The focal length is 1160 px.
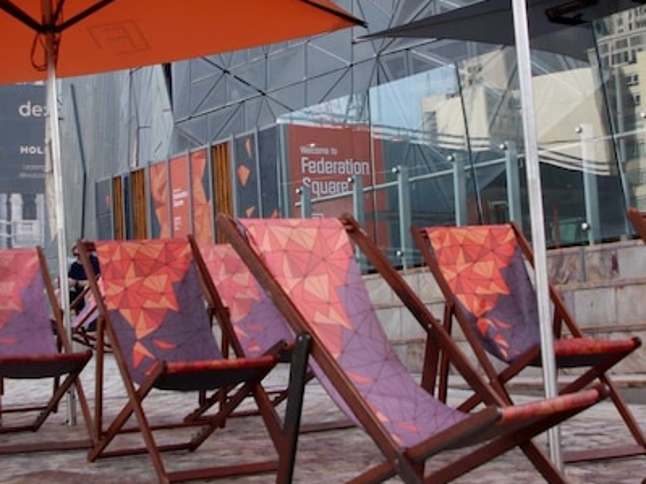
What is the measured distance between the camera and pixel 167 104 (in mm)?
25205

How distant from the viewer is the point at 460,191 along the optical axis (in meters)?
9.66

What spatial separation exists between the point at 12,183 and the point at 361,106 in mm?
52231

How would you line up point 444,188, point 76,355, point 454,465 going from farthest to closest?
point 444,188, point 76,355, point 454,465

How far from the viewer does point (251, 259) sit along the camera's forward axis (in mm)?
3541

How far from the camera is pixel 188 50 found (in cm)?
752

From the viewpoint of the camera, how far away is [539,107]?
9046 mm

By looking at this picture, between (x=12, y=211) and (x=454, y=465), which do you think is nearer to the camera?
(x=454, y=465)

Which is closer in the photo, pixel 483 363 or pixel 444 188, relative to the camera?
pixel 483 363

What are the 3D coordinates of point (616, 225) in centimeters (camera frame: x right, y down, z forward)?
(209, -11, 819)

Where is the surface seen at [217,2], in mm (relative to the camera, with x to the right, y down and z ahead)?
(-642, -1468, 7135)

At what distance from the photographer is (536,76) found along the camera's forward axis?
31.1 feet

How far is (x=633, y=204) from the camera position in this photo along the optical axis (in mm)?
8107

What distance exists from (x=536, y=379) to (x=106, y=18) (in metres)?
3.75

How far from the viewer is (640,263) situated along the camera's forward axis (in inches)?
307

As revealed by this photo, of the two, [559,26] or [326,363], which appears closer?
[326,363]

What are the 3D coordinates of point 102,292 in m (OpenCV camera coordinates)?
(-1.05, 0.24, 5.69)

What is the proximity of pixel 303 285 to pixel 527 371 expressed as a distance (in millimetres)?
5009

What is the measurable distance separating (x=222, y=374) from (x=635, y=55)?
4.73 m

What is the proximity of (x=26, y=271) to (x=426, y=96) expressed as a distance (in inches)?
188

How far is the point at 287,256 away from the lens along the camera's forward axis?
3752 millimetres

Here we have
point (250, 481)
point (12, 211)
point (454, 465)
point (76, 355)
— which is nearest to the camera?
point (454, 465)

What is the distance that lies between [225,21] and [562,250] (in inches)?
118
